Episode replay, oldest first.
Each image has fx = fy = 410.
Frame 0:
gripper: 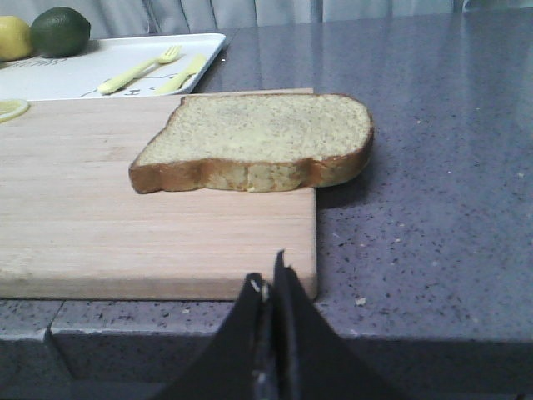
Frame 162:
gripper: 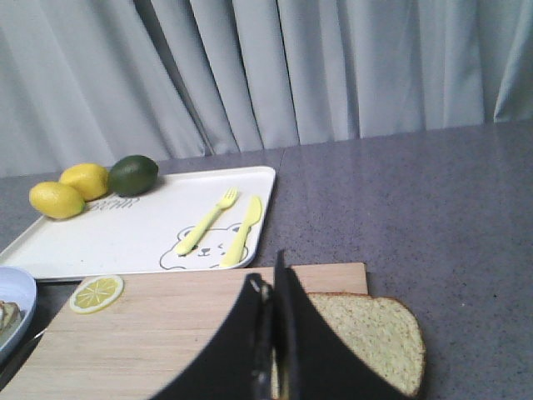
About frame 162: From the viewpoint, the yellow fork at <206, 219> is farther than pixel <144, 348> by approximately 7.5in.
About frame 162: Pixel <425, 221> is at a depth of 19.8in.
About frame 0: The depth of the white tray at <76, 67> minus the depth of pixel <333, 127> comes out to 11.6in.
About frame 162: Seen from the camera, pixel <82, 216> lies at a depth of 26.5in.
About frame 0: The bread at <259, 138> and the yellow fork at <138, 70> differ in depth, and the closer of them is the bread.
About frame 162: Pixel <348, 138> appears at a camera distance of 30.2in.
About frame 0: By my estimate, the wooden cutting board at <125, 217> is 9.0in from the camera.
